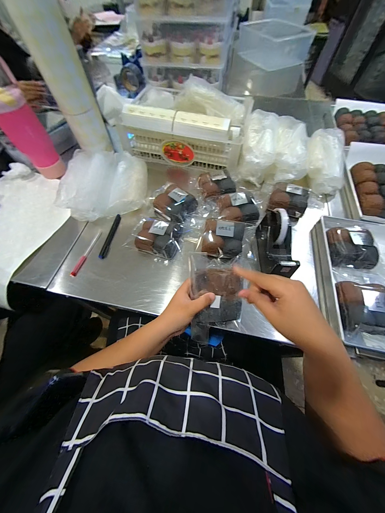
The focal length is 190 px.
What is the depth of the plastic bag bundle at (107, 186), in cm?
56.3
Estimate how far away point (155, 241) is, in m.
0.45
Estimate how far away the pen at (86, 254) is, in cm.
47.4
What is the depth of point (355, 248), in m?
0.43
